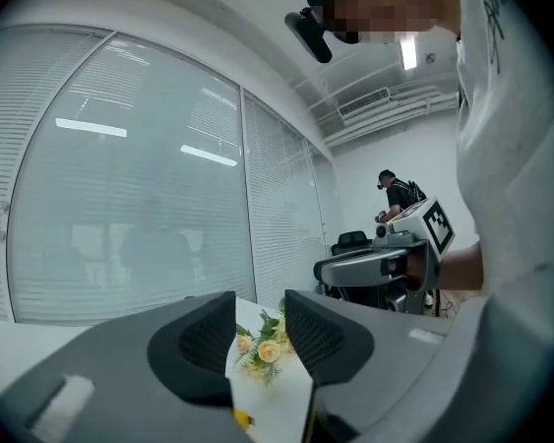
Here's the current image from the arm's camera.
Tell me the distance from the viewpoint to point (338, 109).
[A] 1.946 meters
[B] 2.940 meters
A
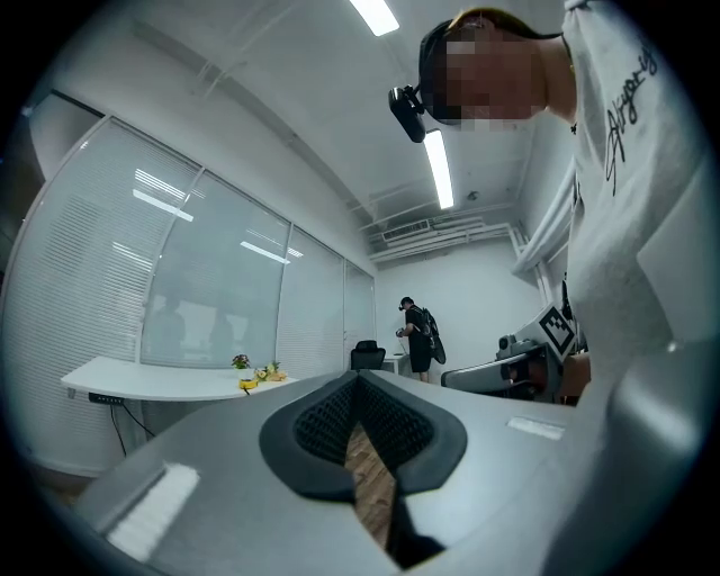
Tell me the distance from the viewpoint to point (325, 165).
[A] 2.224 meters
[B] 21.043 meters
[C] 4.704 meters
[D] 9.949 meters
A
